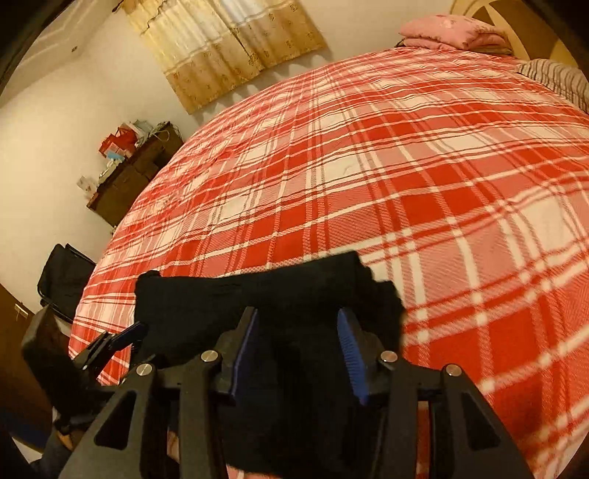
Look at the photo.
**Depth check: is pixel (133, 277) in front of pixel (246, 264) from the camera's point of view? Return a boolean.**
false

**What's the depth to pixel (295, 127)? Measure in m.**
0.39 m

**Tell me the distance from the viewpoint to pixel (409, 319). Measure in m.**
0.12 m

